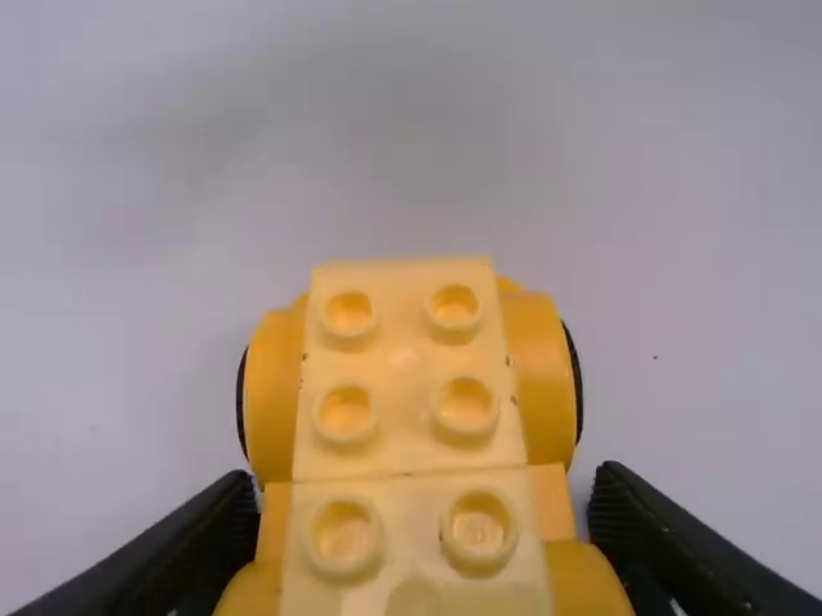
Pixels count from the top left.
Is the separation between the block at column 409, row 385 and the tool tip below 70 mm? Yes
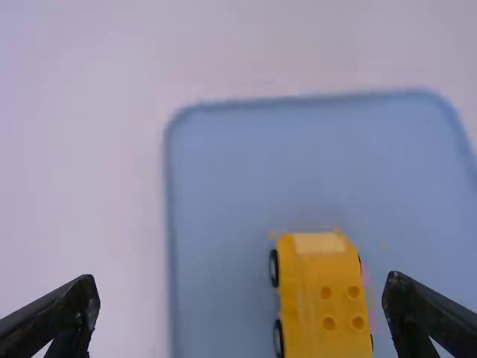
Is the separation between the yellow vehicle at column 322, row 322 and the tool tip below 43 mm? No
